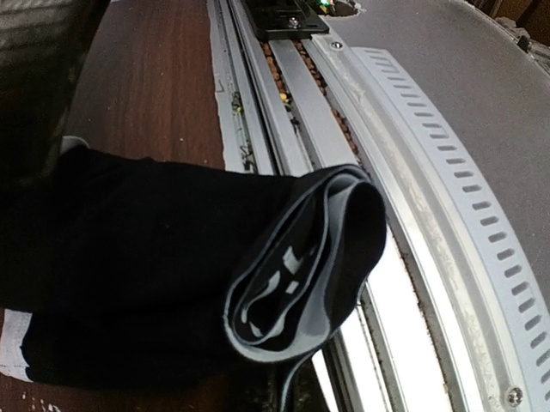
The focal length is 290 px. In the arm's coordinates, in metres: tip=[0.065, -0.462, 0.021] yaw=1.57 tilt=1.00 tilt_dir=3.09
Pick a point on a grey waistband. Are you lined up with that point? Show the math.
Grey waistband: at (292, 283)
Where the gripper would land if lowered straight down: (284, 363)
Gap right in the picture ≈ 0.001 m
Gap up in the picture ≈ 0.025 m
Picture right, in the arm's axes = (cos(yaw), sin(yaw)) = (cos(1.57), sin(1.57)) = (0.001, 1.000)
Picture up, in the arm's axes = (-sin(yaw), cos(yaw)) = (-1.000, 0.001)
Move = gap right * picture right + gap up * picture up = 0.001 * (0.001, 1.000) + 0.025 * (-1.000, 0.001) = (-0.025, 0.001) m
Target = tip + move = (0.065, -0.462) + (-0.025, 0.001) = (0.040, -0.461) m
Length of the move = sqrt((-0.025)^2 + 0.001^2) = 0.025 m
Lined up (within 0.02 m)? 0.025 >= 0.02, so no
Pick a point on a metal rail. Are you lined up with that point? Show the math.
Metal rail: at (412, 172)
Where the gripper would land if lowered straight down: (284, 363)
Gap right in the picture ≈ 0.075 m
Gap up in the picture ≈ 0.099 m
Picture right, in the arm's axes = (cos(yaw), sin(yaw)) = (cos(1.57), sin(1.57)) = (0.001, 1.000)
Picture up, in the arm's axes = (-sin(yaw), cos(yaw)) = (-1.000, 0.001)
Move = gap right * picture right + gap up * picture up = 0.075 * (0.001, 1.000) + 0.099 * (-1.000, 0.001) = (-0.099, 0.075) m
Target = tip + move = (0.065, -0.462) + (-0.099, 0.075) = (-0.034, -0.387) m
Length of the move = sqrt((-0.099)^2 + 0.075^2) = 0.124 m
Lined up (within 0.02 m)? 0.124 >= 0.02, so no
